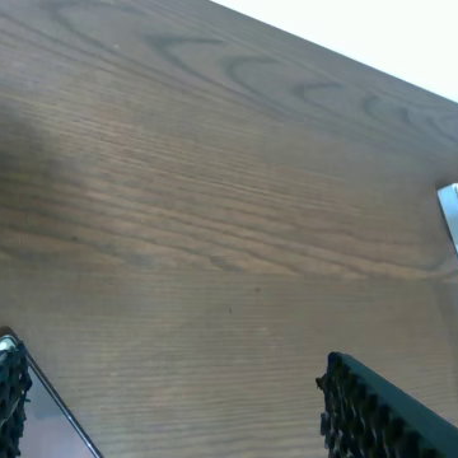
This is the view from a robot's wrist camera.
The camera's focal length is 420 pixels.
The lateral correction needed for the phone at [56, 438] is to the left.
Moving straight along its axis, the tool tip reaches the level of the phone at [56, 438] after 10.8 centimeters.
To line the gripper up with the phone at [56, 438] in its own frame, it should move 8.3 centimeters left and 16.6 centimeters down.
